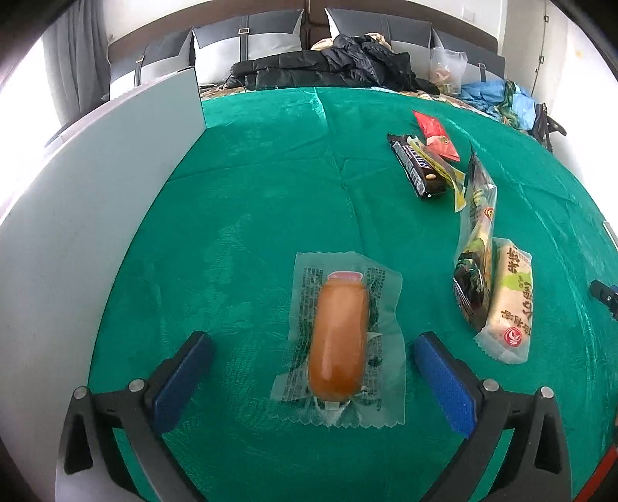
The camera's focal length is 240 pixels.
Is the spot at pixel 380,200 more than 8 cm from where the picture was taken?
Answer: Yes
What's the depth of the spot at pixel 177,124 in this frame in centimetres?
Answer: 19.9
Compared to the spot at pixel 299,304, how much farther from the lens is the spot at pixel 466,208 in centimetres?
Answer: 3.0
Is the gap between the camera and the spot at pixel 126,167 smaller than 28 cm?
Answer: Yes
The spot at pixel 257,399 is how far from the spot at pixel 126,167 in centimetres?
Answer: 19.1
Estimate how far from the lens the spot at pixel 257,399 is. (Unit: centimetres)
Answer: 9.6
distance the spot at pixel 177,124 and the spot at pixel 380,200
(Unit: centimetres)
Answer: 23.1
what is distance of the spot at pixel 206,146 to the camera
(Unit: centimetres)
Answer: 24.0
